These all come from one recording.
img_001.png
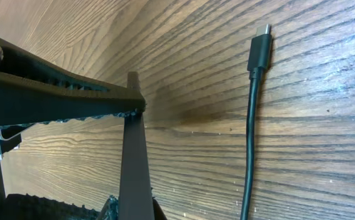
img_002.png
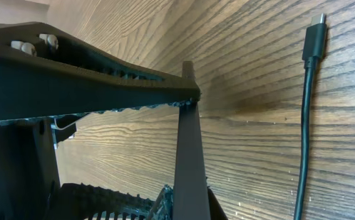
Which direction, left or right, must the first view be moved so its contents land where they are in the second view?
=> right
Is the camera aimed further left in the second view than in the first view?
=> yes
